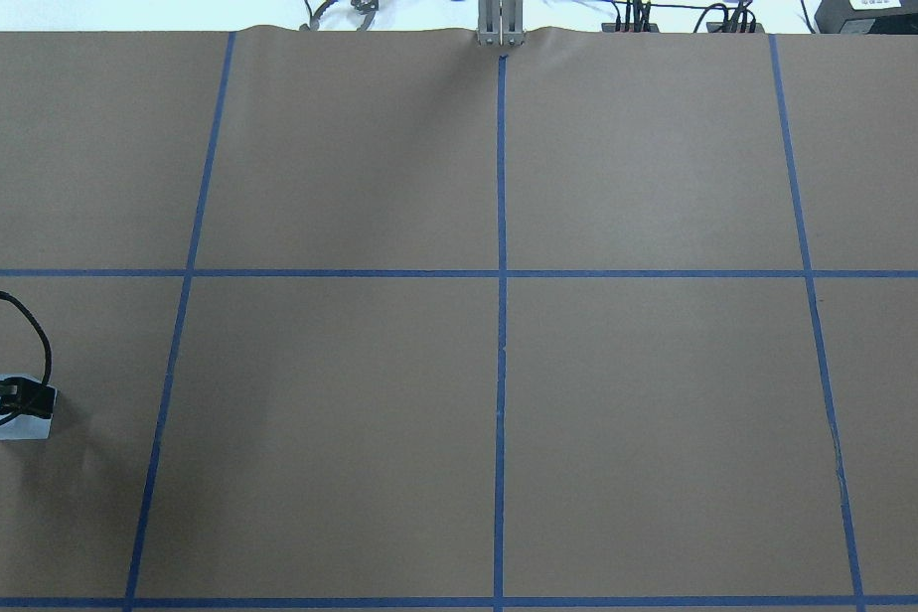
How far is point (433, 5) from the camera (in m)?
1.205
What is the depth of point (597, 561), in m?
0.776
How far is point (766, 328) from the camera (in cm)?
88.0
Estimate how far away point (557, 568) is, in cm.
77.1
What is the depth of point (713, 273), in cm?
90.3
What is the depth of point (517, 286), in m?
0.896
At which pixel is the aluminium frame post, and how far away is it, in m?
(500, 23), 0.987 m
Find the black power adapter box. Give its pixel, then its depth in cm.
(834, 17), 114.2 cm
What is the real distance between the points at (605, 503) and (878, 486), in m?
0.319
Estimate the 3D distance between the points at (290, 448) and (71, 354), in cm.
30.3
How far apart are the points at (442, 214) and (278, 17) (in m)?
0.561
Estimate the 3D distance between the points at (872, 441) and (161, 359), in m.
0.866
